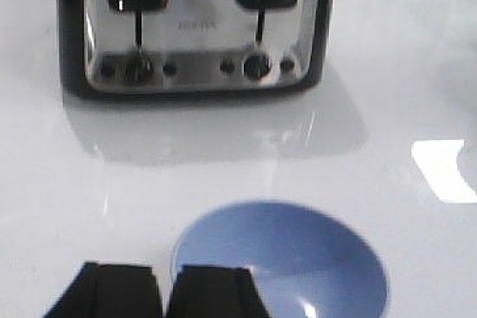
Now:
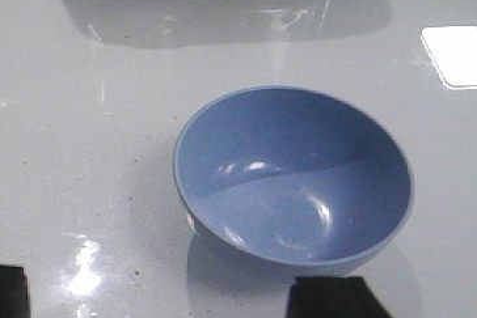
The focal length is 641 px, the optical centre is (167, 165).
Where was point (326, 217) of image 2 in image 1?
[313, 317]
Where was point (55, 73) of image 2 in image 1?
[63, 190]
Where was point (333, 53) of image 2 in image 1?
[316, 170]
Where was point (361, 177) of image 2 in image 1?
[343, 280]
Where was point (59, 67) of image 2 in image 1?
[67, 184]
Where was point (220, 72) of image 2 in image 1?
[214, 188]
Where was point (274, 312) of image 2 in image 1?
out of view
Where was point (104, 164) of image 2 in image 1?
hidden
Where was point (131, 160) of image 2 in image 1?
hidden
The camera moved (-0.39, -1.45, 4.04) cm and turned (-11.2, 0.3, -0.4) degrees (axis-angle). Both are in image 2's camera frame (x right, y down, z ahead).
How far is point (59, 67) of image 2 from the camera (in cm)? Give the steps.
Same point in image 1: (67, 184)
Lens distortion: small
With the camera's turn undone = (67, 184) rotated by (11.2, -0.3, 0.4) degrees = (62, 57)
Disparity in y = 57 - 67 = -10 px
Pixels from centre = 57 - 165 = -108 px
Depth = (focal length × move down - pixels from centre × move ahead) / disparity = (641 × (-1.45) - (-108) × 4.04) / (-10) = (-929.45 - (-436.32)) / (-10) = -493.13 / (-10) = 49.3 cm
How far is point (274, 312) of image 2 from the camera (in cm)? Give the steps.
Same point in image 1: out of view, so can't triangulate
Depth ≈ 36.6 cm
